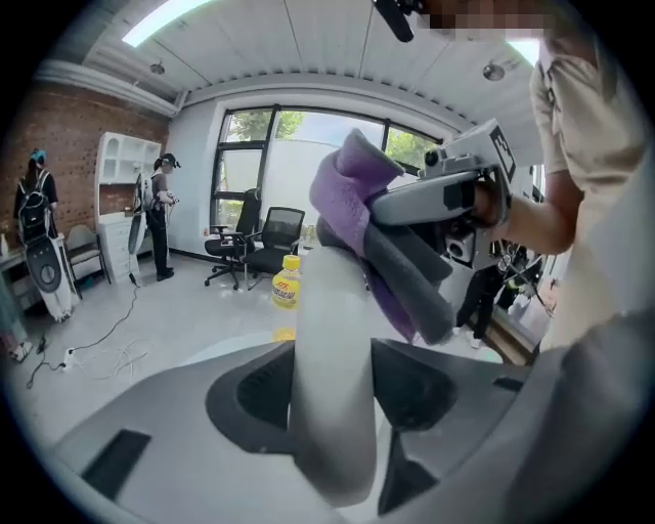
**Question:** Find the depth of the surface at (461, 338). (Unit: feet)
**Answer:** 4.4

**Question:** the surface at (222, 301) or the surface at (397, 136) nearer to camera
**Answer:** surface at (222, 301)

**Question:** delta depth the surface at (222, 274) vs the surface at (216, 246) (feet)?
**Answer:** 1.1

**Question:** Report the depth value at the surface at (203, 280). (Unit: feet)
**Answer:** 5.4

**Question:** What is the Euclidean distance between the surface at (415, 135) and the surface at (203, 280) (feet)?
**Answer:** 12.2

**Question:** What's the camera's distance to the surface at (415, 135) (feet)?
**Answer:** 6.0

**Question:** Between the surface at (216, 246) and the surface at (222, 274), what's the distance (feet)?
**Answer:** 1.7

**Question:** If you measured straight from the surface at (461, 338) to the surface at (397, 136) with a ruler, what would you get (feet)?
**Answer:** 9.5

